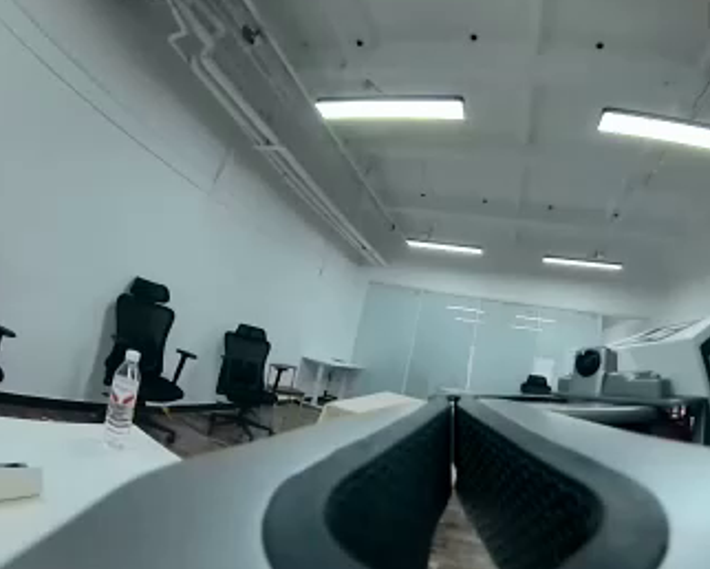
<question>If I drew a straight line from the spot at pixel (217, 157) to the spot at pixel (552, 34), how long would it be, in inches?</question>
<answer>134.2</answer>
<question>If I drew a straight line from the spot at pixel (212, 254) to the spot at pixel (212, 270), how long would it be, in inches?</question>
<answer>6.6</answer>
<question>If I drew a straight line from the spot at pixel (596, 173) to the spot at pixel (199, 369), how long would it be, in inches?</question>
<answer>206.1</answer>
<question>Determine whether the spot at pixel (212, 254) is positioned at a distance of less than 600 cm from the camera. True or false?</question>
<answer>True.</answer>
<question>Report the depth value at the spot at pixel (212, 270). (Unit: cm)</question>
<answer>365.7</answer>
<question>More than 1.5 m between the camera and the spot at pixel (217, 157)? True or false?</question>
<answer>True.</answer>
